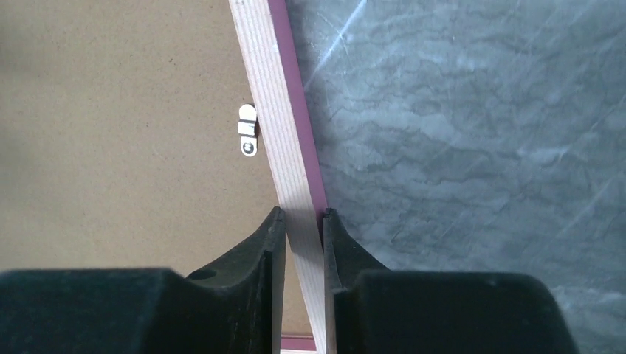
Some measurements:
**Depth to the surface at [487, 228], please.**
14.1 centimetres.

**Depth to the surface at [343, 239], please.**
10.3 centimetres.

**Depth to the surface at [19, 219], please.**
20.8 centimetres.

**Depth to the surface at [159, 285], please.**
3.3 centimetres.

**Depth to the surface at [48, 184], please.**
19.2 centimetres.

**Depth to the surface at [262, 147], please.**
15.0 centimetres.

